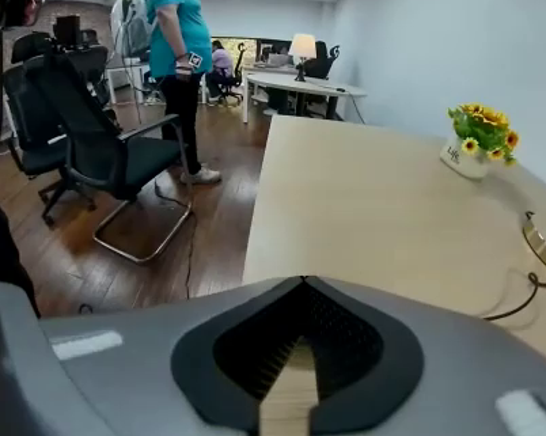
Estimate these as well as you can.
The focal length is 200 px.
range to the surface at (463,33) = 0.445 m
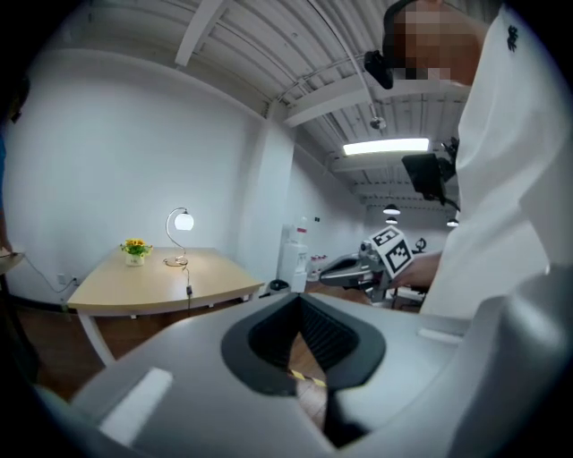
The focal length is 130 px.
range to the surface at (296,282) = 1.866 m
